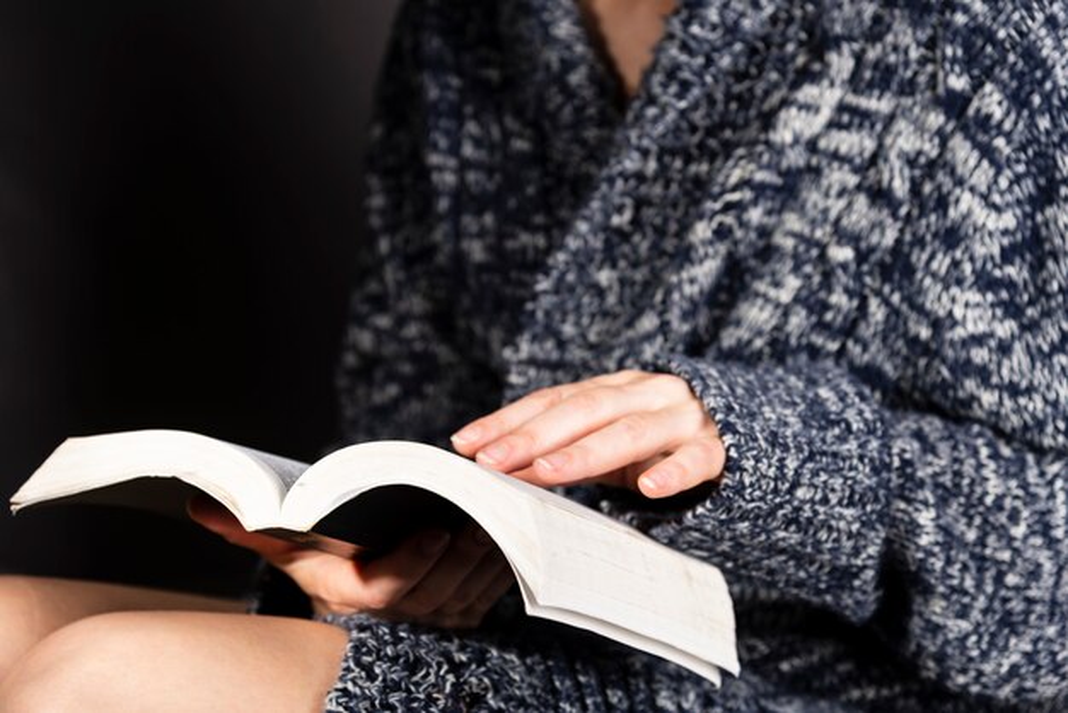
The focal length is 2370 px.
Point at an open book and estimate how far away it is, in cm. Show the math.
Location: (406, 502)
Endpoints: (69, 440), (729, 604)
Apparent size = √((729 - 69)² + (604 - 440)²) = 680 px
Physical size ≈ 28.0 cm
Distance from the camera = focal length × physical size / apparent size = 2370 × 28.0 / 680 = 97.6 cm
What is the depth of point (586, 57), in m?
1.281
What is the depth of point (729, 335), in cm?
118.7
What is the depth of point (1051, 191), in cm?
110.2
